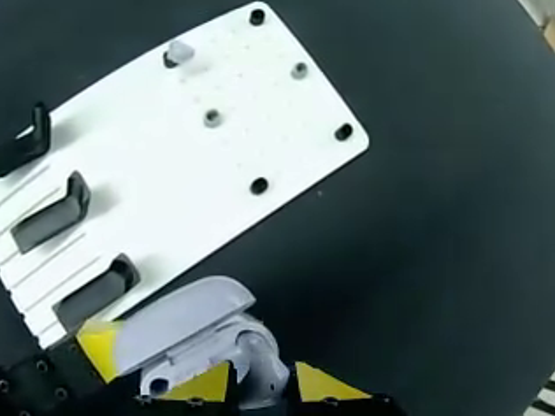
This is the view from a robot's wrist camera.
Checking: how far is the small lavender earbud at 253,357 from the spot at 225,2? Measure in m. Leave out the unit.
0.295
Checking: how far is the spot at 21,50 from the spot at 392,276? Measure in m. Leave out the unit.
0.375
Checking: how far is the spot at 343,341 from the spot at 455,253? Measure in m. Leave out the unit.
0.129
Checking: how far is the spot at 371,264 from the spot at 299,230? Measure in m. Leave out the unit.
0.065
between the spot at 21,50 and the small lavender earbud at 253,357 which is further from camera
spot at 21,50
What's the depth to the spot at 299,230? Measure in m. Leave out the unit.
0.276
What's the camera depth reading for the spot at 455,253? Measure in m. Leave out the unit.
0.303
